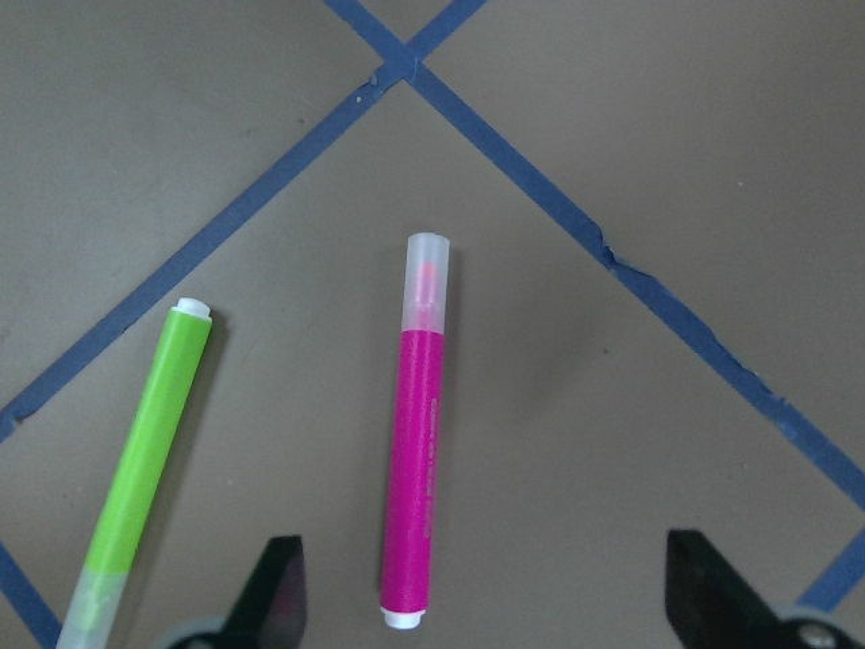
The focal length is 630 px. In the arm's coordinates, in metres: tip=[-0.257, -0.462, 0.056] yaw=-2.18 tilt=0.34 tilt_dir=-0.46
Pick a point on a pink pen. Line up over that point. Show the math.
Pink pen: pixel (422, 338)
Going straight down, the gripper lands at: (481, 531)
Error right in the image ≈ -0.018 m
Error up in the image ≈ 0.066 m
Image right, in the arm's axes = (cos(yaw), sin(yaw)) = (cos(-2.18), sin(-2.18)) = (-0.572, -0.820)
Image up, in the arm's axes = (-sin(yaw), cos(yaw)) = (0.820, -0.572)
Move = error right * image right + error up * image up = -0.018 * (-0.572, -0.820) + 0.066 * (0.820, -0.572) = (0.064, -0.023) m
New position = tip + move = (-0.257, -0.462) + (0.064, -0.023) = (-0.193, -0.485) m
Distance to move = sqrt(0.064^2 + (-0.023)^2) = 0.068 m
Already lined up (within 0.02 m)? 0.068 >= 0.02, so no
